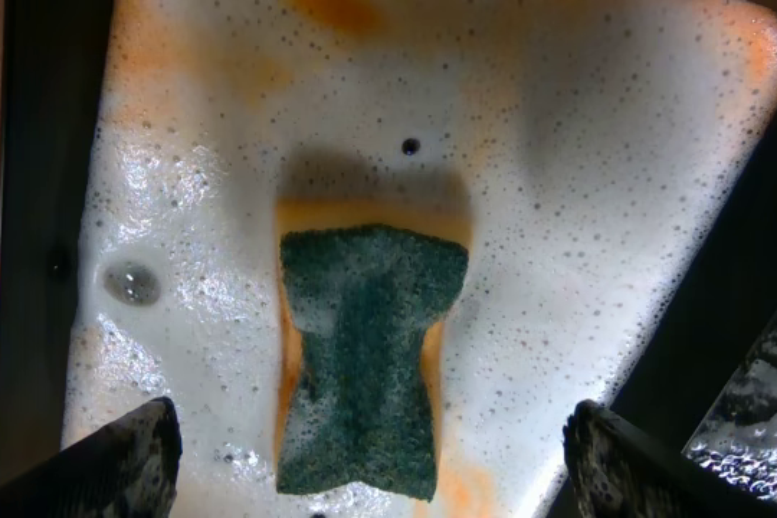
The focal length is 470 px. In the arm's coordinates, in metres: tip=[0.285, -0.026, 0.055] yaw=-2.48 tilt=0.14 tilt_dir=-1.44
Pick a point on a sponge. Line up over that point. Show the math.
Sponge: pixel (367, 359)
Where the gripper would land: (360, 336)
Gap right in the picture ≈ 0.002 m
Gap up in the picture ≈ -0.008 m
Picture right, in the arm's axes = (cos(yaw), sin(yaw)) = (cos(-2.48), sin(-2.48)) = (-0.789, -0.614)
Picture up, in the arm's axes = (-sin(yaw), cos(yaw)) = (0.614, -0.789)
Move = gap right · picture right + gap up · picture up = 0.002 · (-0.789, -0.614) + (-0.008) · (0.614, -0.789) = (-0.006, 0.005) m
Target = tip + move = (0.285, -0.026) + (-0.006, 0.005) = (0.279, -0.021) m
Distance to move = √((-0.006)² + 0.005²) = 0.008 m
Already lined up (within 0.02 m)? 0.008 < 0.02, so yes
